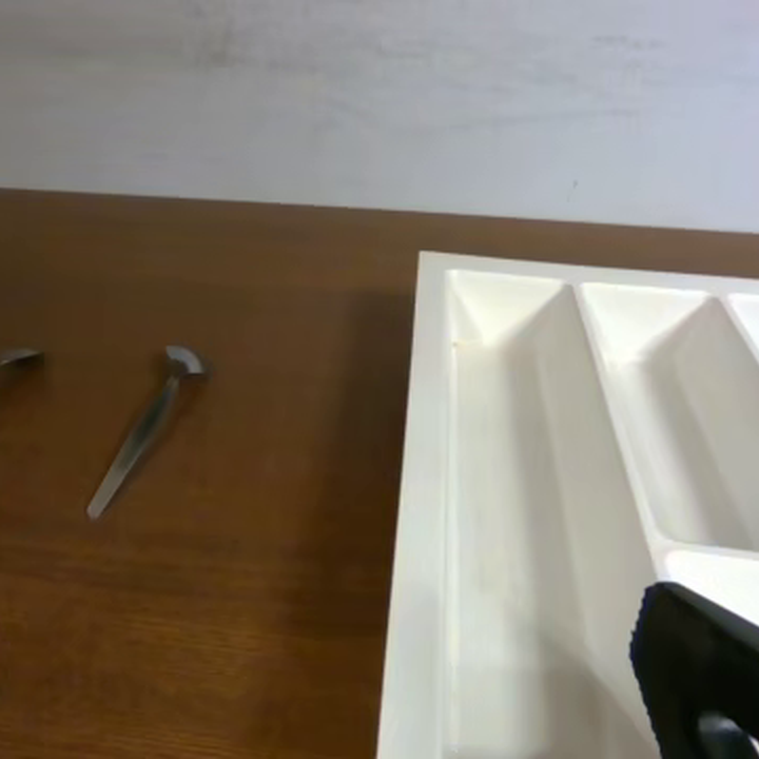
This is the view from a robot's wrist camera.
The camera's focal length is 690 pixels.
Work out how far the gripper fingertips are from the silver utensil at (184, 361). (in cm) The gap from the gripper tips to the silver utensil at (184, 361) is around 33.3 centimeters.
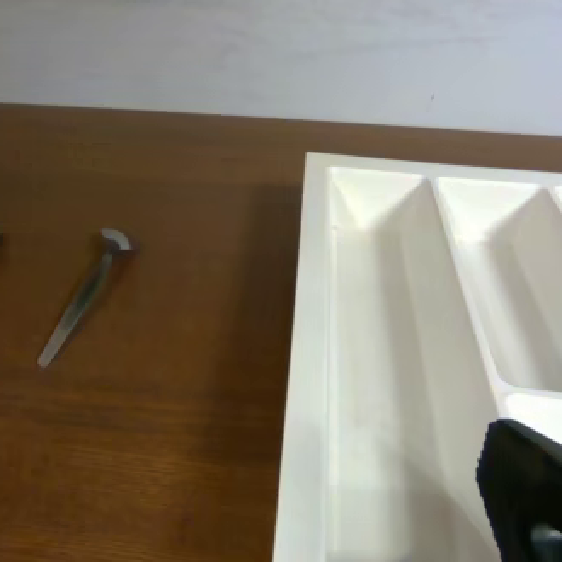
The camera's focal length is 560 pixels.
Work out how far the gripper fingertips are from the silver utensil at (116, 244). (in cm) The gap from the gripper tips to the silver utensil at (116, 244) is around 33.0 centimeters.
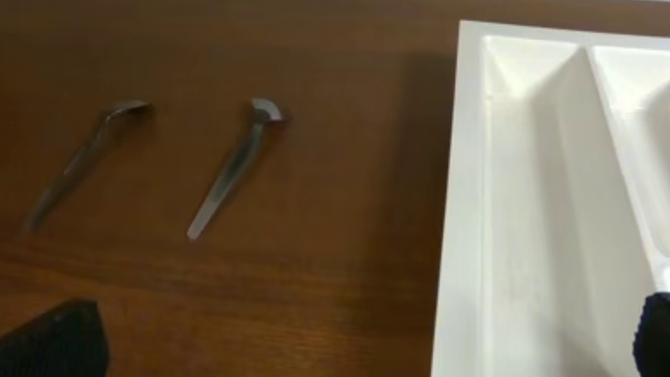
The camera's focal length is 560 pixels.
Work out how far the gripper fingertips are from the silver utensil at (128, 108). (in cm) The gap from the gripper tips to the silver utensil at (128, 108) is around 37.2 centimeters.
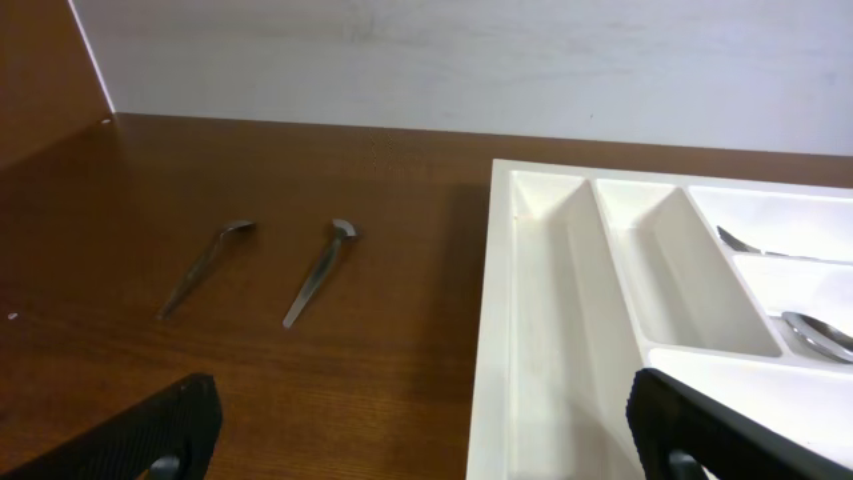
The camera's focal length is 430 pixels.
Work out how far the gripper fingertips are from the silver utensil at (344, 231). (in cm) The gap from the gripper tips to the silver utensil at (344, 231) is around 33.0 centimeters.
